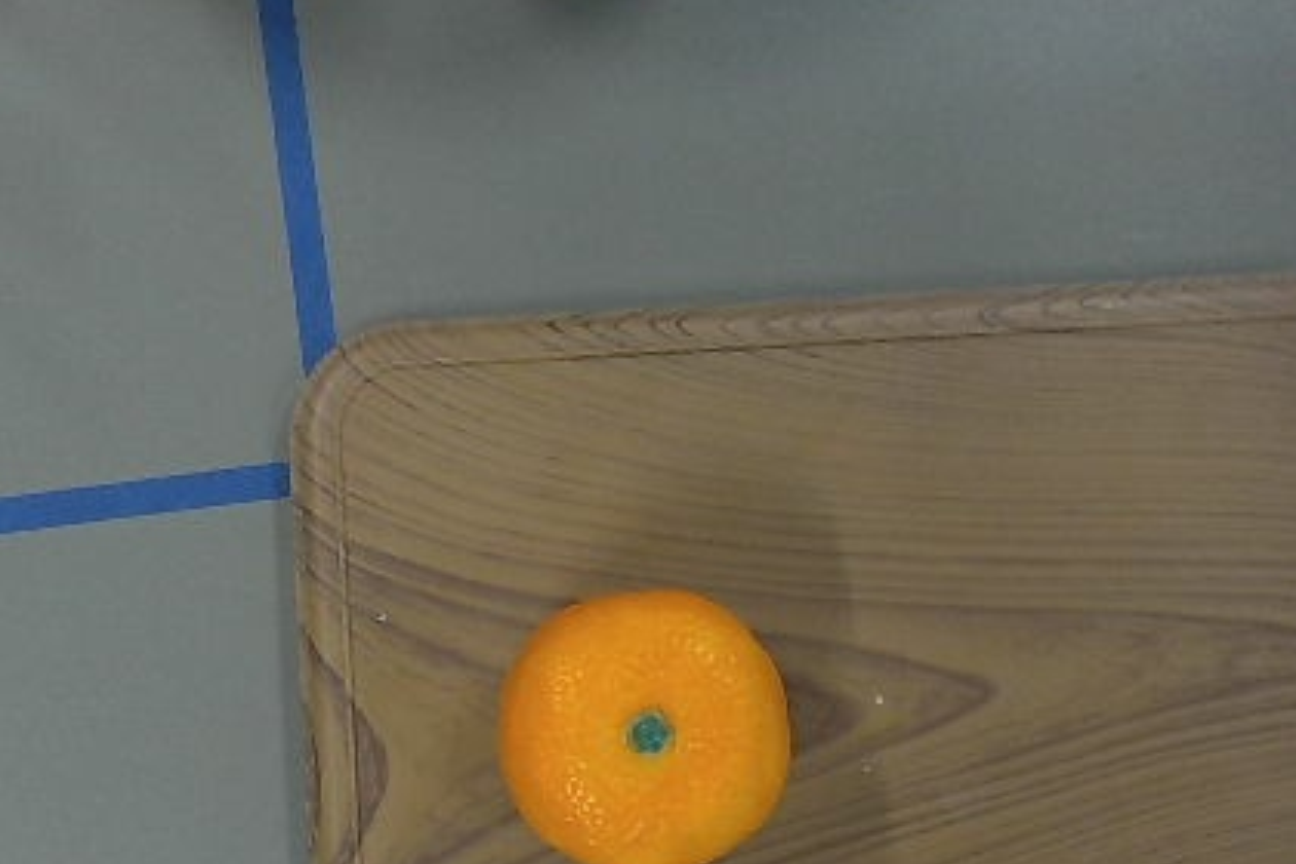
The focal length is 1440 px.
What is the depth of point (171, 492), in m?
0.399
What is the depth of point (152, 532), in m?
0.398
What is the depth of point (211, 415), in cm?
40.0
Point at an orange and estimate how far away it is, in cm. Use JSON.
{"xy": [643, 742], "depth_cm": 32.7}
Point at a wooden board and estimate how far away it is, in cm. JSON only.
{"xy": [1069, 553], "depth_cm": 38.4}
